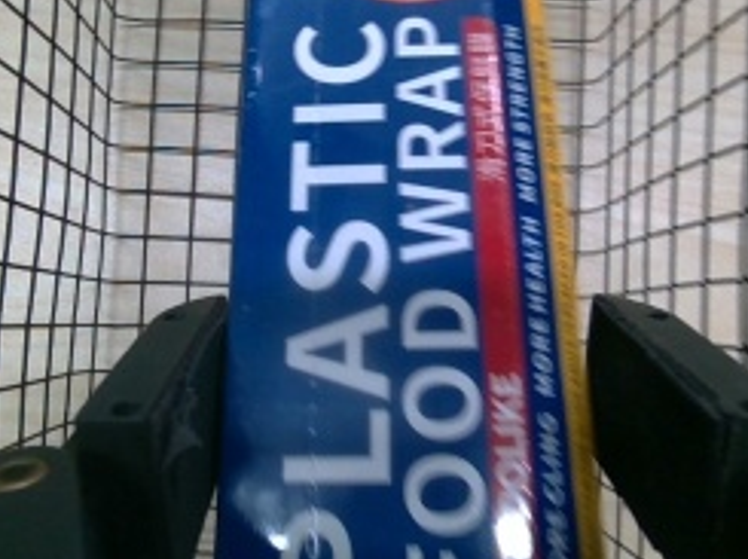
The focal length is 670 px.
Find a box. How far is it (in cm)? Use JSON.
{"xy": [410, 548], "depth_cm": 7.7}
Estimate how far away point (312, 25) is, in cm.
9.2
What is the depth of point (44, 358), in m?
0.194
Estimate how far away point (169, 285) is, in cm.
19.8
